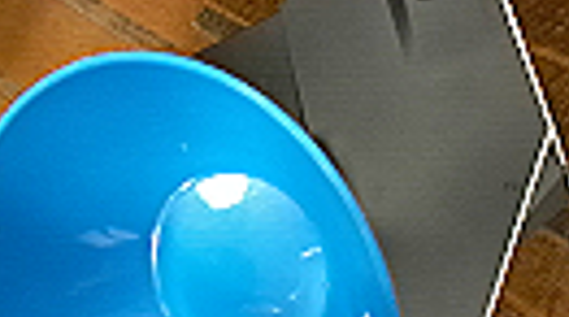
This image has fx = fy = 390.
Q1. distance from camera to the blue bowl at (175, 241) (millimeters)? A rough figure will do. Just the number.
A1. 180

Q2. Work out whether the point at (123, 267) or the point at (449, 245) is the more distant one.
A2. point at (449, 245)

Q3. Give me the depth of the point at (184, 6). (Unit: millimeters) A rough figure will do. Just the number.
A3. 873

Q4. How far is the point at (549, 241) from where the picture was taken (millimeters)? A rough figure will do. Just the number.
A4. 581

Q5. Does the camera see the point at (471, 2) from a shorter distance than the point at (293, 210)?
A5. no

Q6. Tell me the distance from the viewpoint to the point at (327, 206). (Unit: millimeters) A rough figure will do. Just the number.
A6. 112

